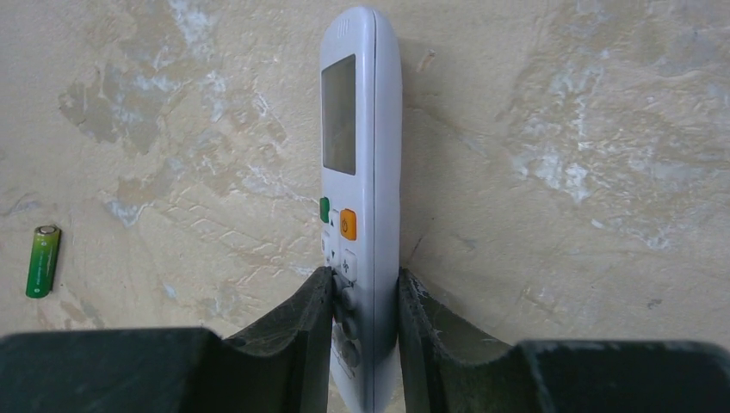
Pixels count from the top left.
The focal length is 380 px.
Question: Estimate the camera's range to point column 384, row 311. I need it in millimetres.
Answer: It's 121 mm away.

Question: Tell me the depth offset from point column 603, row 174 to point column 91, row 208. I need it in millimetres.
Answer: By about 64 mm.

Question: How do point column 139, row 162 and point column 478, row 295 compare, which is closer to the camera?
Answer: Point column 478, row 295 is nearer the lens.

